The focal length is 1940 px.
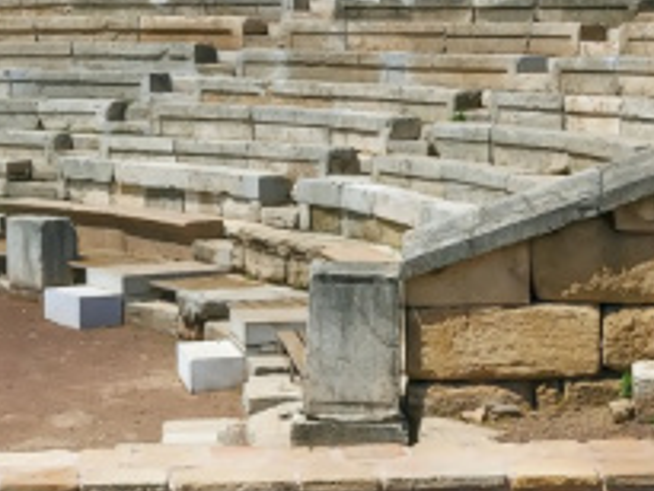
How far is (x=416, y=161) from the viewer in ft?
50.3

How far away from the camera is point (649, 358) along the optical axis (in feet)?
34.0

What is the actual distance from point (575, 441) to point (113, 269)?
6.40m

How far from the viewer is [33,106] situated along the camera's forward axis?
750 inches

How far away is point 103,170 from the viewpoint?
1763cm

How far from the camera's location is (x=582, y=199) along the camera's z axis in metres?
10.2

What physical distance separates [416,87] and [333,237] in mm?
2456

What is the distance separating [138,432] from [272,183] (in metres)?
5.33

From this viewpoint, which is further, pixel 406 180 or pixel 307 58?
pixel 307 58

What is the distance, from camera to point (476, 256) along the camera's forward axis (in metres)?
10.2

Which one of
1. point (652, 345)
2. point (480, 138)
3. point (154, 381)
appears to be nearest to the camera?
point (652, 345)

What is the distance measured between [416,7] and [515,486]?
11.1 m

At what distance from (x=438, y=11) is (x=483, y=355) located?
9049 millimetres

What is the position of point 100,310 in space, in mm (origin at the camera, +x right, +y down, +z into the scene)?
(-1671, 486, 14267)

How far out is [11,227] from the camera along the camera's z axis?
15.4m

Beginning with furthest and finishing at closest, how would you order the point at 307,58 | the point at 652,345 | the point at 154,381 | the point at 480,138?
the point at 307,58 > the point at 480,138 > the point at 154,381 > the point at 652,345

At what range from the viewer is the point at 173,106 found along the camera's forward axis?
60.4 ft

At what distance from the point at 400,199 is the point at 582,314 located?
412 cm

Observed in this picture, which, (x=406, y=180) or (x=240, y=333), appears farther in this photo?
(x=406, y=180)

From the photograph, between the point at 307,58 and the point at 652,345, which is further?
the point at 307,58

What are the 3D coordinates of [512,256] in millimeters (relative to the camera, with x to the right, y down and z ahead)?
(948, 57, 10224)

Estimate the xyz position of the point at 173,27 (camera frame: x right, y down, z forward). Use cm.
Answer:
(-162, -232, 2052)

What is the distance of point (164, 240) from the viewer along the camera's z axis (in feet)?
53.8
